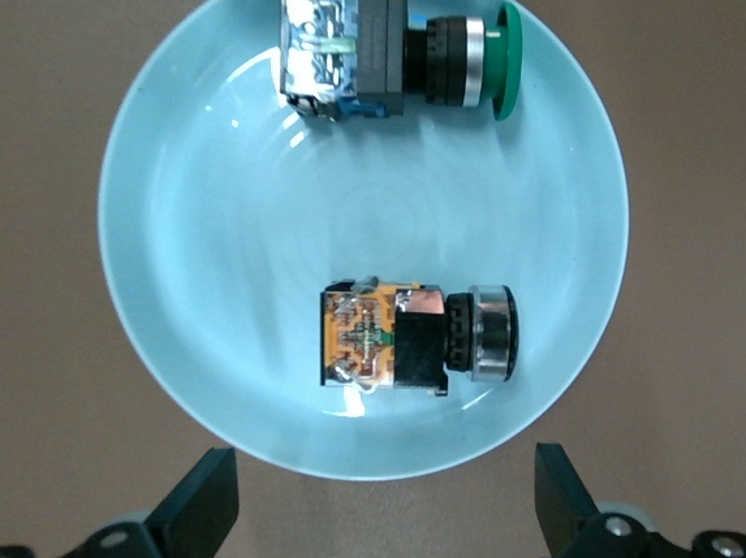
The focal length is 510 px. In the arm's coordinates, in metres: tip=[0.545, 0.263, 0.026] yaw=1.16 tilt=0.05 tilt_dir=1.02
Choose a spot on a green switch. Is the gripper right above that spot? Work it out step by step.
Green switch: at (392, 53)
Where the gripper would land: (390, 420)
Gap right in the image ≈ 0.005 m
Gap up in the image ≈ 0.130 m
Image right, in the arm's axes = (cos(yaw), sin(yaw)) = (cos(1.16), sin(1.16)) = (0.399, 0.917)
Image up, in the arm's axes = (-sin(yaw), cos(yaw)) = (-0.917, 0.399)
Move = gap right * image right + gap up * image up = 0.005 * (0.399, 0.917) + 0.130 * (-0.917, 0.399) = (-0.117, 0.056) m
Goal = tip + move = (0.545, 0.263) + (-0.117, 0.056) = (0.428, 0.319) m
Length of the move = sqrt((-0.117)^2 + 0.056^2) = 0.130 m
Lined up (within 0.02 m)? 0.130 >= 0.02, so no
